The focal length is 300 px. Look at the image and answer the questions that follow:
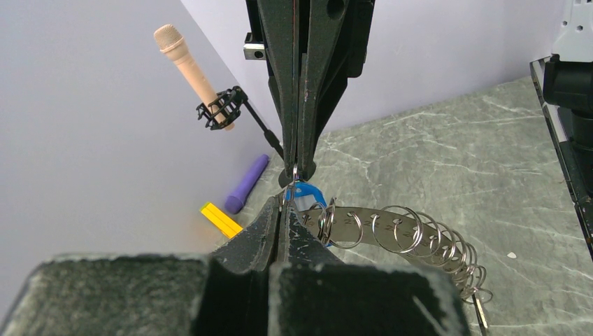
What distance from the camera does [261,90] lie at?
3.086 feet

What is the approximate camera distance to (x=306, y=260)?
3.06 inches

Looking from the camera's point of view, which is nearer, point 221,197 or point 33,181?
point 33,181

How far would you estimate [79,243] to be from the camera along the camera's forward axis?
1.826 ft

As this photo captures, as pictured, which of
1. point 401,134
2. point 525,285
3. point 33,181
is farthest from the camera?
point 401,134

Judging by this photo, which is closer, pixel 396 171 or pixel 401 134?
pixel 396 171

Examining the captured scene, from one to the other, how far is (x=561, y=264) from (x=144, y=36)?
2.893 ft

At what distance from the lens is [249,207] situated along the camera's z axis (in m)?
0.820

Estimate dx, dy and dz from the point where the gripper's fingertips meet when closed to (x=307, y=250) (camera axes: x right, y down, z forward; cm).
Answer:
(0.9, 0.5, -6.4)

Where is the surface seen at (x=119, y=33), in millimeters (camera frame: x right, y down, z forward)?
(-398, -309, 676)

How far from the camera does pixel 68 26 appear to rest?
59.3 cm

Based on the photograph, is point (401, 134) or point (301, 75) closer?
point (301, 75)

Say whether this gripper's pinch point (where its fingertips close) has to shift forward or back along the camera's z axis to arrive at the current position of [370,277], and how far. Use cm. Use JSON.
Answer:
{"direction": "back", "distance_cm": 11.7}

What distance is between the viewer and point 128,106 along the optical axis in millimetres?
665

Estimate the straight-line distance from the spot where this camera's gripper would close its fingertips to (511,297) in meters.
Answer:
0.348

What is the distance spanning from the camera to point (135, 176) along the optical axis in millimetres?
654

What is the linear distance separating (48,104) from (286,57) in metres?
0.611

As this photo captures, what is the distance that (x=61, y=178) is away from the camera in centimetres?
55.1

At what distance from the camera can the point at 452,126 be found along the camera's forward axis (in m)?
0.622

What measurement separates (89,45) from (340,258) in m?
0.662

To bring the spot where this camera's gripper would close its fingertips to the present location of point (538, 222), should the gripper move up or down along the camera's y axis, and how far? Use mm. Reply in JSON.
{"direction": "down", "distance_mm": 52}

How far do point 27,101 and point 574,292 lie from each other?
2.747 ft

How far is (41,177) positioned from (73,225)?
0.332 feet

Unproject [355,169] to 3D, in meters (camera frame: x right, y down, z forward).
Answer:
(0.137, 0.000, 0.694)

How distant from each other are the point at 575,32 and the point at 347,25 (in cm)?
34.2

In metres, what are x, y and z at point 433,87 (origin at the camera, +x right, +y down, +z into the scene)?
(0.339, -0.203, 0.738)

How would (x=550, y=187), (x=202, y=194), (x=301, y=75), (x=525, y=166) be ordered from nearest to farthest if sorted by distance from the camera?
(x=301, y=75), (x=550, y=187), (x=525, y=166), (x=202, y=194)
